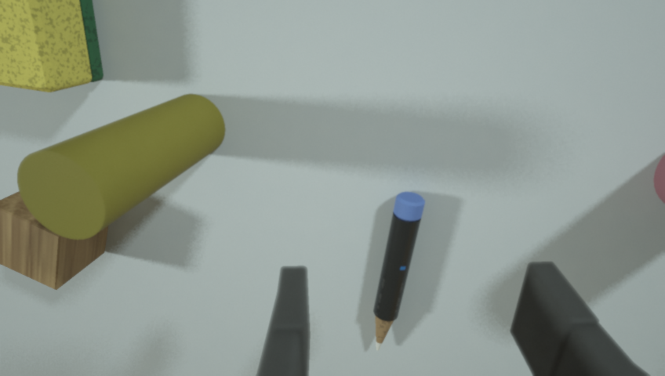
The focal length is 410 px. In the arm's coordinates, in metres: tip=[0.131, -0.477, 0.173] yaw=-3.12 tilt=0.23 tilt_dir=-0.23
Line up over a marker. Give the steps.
Marker: pixel (397, 261)
Where the gripper would land: (418, 176)
Offset right in the image ≈ -0.006 m
Offset up in the image ≈ -0.035 m
Image right, in the arm's axes = (cos(yaw), sin(yaw)) = (cos(-3.12), sin(-3.12)) = (-1.000, -0.022)
Image up, in the arm's axes = (-sin(yaw), cos(yaw)) = (0.022, -1.000)
Move = offset right * image right + offset up * image up = -0.006 * (-1.000, -0.022) + (-0.035) * (0.022, -1.000) = (0.005, 0.035) m
New position = tip + move = (0.131, -0.477) + (0.005, 0.035) = (0.136, -0.442) m
Length of the move = sqrt(0.005^2 + 0.035^2) = 0.035 m
Lined up to begin with (within 0.02 m)? 0.035 >= 0.02, so no
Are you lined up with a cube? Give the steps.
Cube: pixel (42, 246)
Where the gripper would land: (418, 176)
Offset right in the image ≈ -0.160 m
Offset up in the image ≈ -0.034 m
Image right, in the arm's axes = (cos(yaw), sin(yaw)) = (cos(-3.12), sin(-3.12)) = (-1.000, -0.022)
Image up, in the arm's axes = (-sin(yaw), cos(yaw)) = (0.022, -1.000)
Move = offset right * image right + offset up * image up = -0.160 * (-1.000, -0.022) + (-0.034) * (0.022, -1.000) = (0.159, 0.038) m
New position = tip + move = (0.131, -0.477) + (0.159, 0.038) = (0.290, -0.439) m
Length of the move = sqrt(0.159^2 + 0.038^2) = 0.163 m
Lined up (within 0.02 m)? 0.163 >= 0.02, so no
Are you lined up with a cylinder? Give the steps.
Cylinder: pixel (117, 164)
Where the gripper would land: (418, 176)
Offset right in the image ≈ -0.085 m
Offset up in the image ≈ 0.023 m
Image right, in the arm's axes = (cos(yaw), sin(yaw)) = (cos(-3.12), sin(-3.12)) = (-1.000, -0.022)
Image up, in the arm's axes = (-sin(yaw), cos(yaw)) = (0.022, -1.000)
Move = offset right * image right + offset up * image up = -0.085 * (-1.000, -0.022) + 0.023 * (0.022, -1.000) = (0.086, -0.021) m
New position = tip + move = (0.131, -0.477) + (0.086, -0.021) = (0.217, -0.498) m
Length of the move = sqrt(0.086^2 + (-0.021)^2) = 0.089 m
Lined up (within 0.02 m)? 0.089 >= 0.02, so no
